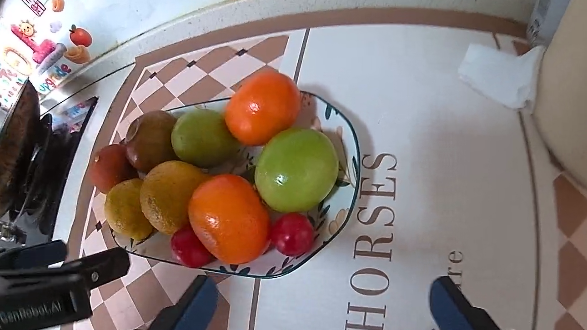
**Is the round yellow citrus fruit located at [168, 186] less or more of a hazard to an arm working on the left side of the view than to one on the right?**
more

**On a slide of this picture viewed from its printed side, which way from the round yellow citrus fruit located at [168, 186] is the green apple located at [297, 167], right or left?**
right

